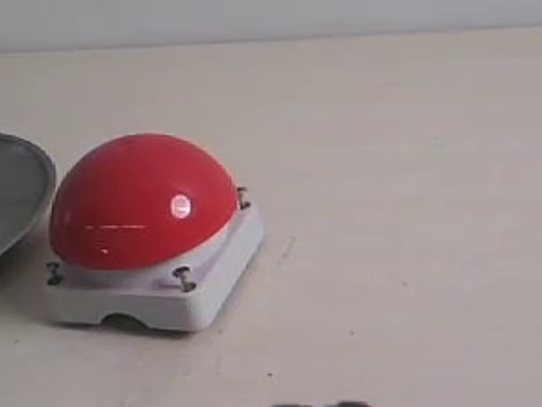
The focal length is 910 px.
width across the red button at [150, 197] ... 85 millimetres
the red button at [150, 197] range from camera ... 404 millimetres
